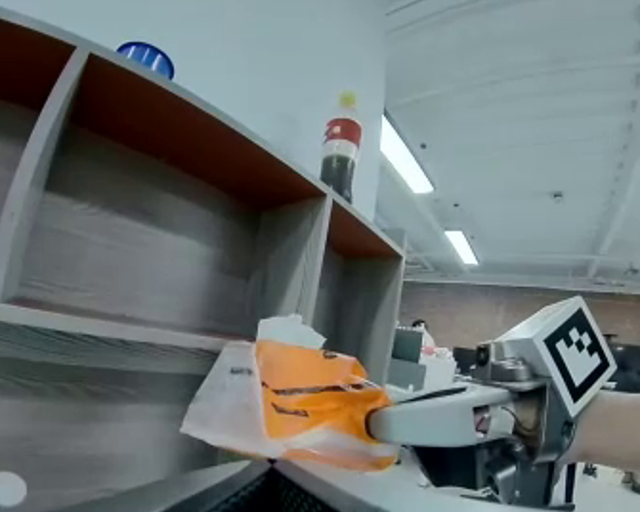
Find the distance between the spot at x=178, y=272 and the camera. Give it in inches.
It's roughly 13.7 inches from the lens.

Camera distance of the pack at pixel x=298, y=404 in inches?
6.5 inches, roughly.

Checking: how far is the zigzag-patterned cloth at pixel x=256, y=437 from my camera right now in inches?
I can't find the zigzag-patterned cloth in this picture.

